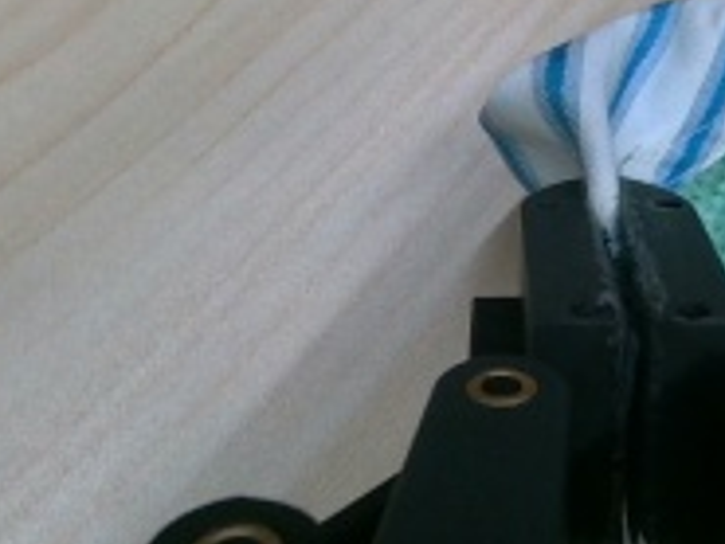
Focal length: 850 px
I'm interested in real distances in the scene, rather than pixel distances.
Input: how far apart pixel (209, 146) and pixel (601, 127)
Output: around 6.9 centimeters
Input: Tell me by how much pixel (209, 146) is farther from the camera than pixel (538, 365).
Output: around 6.6 centimeters
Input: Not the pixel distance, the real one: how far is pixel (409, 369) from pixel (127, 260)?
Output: around 4.4 centimeters
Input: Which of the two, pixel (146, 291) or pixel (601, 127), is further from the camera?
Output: pixel (146, 291)
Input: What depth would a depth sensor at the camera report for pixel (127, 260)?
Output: around 13.4 centimeters
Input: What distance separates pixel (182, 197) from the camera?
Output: around 13.7 centimeters
